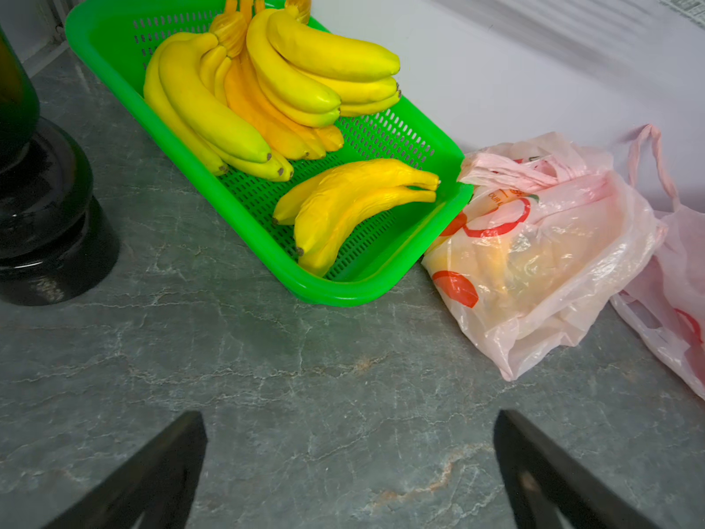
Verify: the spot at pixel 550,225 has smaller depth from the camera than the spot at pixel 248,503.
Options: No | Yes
No
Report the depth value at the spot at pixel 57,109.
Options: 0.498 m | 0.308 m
0.308 m
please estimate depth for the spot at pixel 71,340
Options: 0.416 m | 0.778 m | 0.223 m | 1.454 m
0.223 m
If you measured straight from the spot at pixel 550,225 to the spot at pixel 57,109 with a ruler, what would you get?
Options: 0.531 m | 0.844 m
0.531 m
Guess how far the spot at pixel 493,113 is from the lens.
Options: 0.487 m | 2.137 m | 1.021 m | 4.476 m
0.487 m
